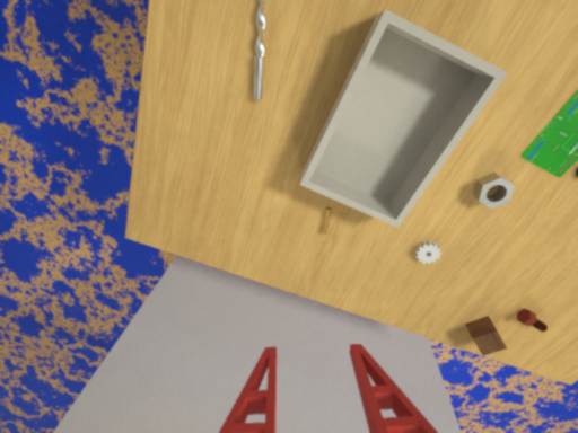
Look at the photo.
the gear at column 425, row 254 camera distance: 16.0 inches
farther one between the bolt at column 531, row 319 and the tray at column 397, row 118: the bolt
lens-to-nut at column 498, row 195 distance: 14.2 inches
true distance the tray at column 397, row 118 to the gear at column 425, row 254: 6.8 inches
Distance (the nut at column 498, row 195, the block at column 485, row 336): 7.9 inches
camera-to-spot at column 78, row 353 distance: 68.4 inches
